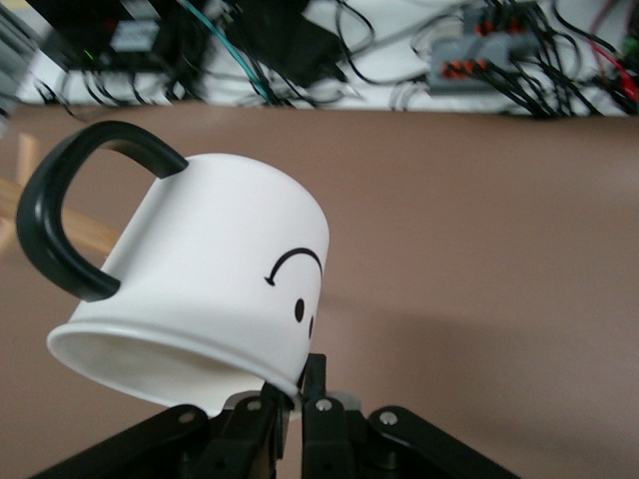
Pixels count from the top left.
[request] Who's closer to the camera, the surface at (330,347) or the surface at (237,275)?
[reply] the surface at (237,275)
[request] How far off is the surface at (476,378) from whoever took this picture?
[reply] 396 millimeters
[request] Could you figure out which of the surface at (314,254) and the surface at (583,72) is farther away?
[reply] the surface at (583,72)
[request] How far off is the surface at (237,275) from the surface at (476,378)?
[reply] 351 millimeters
